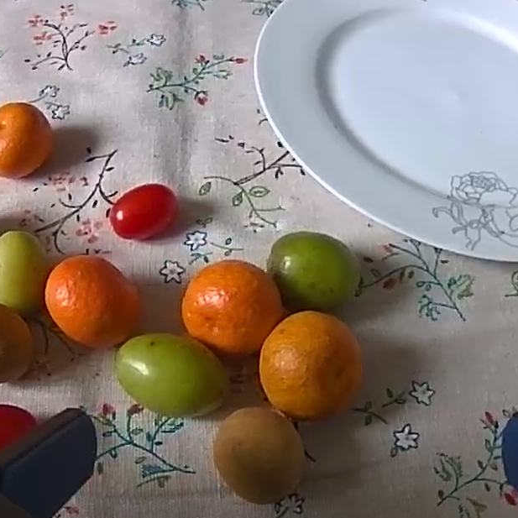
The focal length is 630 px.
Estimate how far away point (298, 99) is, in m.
0.277
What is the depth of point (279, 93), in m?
0.274
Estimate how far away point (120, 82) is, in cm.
28.3
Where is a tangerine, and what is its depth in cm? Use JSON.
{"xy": [310, 364], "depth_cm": 18.8}
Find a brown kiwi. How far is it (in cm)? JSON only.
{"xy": [259, 454], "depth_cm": 17.9}
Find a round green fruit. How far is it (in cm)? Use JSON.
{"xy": [312, 272], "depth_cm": 21.3}
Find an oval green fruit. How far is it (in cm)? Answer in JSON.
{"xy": [171, 374], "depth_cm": 18.9}
